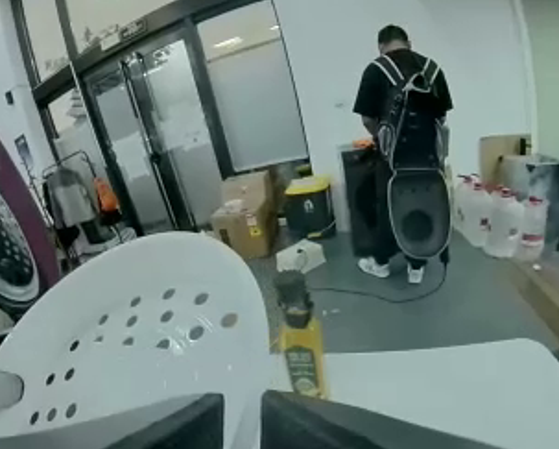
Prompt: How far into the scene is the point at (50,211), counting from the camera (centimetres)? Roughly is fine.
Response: approximately 298 cm

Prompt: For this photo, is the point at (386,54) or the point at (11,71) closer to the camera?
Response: the point at (386,54)

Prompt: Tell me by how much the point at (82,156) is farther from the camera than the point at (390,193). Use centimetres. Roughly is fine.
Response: approximately 159 cm

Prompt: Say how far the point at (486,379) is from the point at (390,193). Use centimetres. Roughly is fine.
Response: approximately 119 cm

